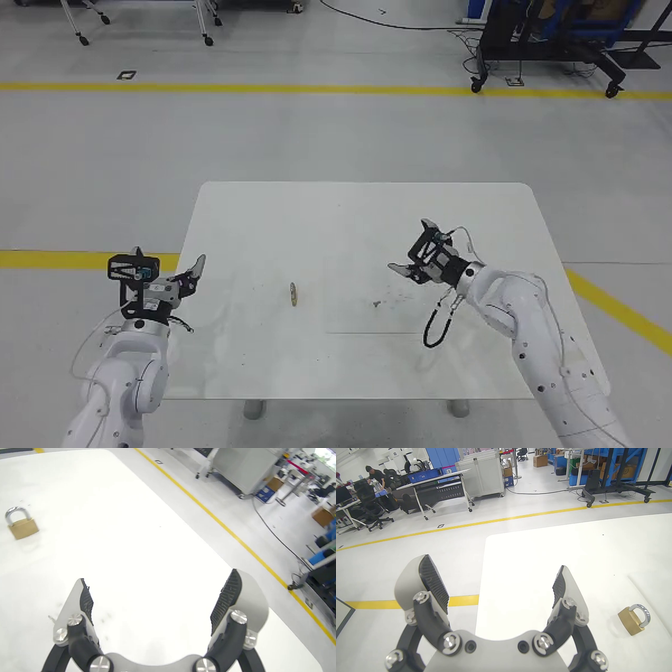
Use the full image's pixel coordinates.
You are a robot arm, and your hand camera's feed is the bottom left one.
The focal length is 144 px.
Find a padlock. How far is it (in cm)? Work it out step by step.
Position in the image: (22, 528)
Edge pixels: (13, 507), (27, 536)
Apparent size = sqrt((27 - 13)^2 + (536 - 507)^2) = 32 px
Real size: about 5.8 cm
Depth = focal length * real size / apparent size = 144 * 5.8 / 32 = 26.1 cm
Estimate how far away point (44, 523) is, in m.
0.30
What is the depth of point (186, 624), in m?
0.28
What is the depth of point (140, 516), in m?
0.39
